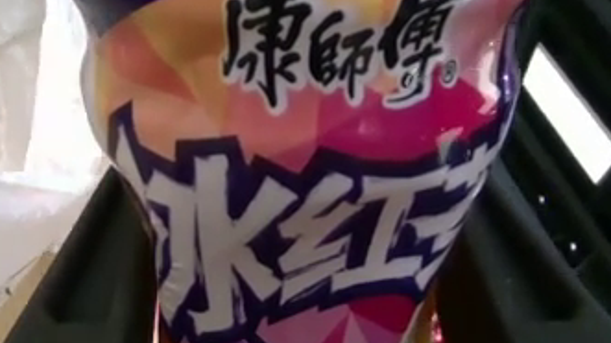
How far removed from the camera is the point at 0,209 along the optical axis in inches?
8.68

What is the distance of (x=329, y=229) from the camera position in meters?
0.07

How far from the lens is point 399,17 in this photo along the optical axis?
2.44 inches

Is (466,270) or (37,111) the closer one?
(466,270)

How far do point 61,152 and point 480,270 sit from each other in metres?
0.29

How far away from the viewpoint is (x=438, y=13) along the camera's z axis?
0.06m

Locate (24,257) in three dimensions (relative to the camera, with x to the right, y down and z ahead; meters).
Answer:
(-0.114, 0.035, 0.237)

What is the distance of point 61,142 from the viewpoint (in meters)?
0.33

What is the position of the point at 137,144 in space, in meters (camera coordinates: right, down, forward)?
(-0.020, -0.003, 0.070)

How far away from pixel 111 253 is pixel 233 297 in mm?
22

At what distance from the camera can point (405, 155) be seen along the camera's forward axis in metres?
0.07

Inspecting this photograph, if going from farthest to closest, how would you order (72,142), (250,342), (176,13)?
1. (72,142)
2. (250,342)
3. (176,13)

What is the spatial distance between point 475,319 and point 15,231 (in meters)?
0.19

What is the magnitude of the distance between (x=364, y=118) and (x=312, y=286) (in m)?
0.02

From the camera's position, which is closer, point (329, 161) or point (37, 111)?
point (329, 161)

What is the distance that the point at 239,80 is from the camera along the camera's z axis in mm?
64

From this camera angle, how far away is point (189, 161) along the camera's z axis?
0.07 metres

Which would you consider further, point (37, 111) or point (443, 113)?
point (37, 111)

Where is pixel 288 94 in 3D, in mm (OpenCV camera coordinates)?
(-2, -8, 65)

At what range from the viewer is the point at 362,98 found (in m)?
0.07

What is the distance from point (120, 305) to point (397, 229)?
0.04 metres

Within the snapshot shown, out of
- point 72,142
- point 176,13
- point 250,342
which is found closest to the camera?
point 176,13
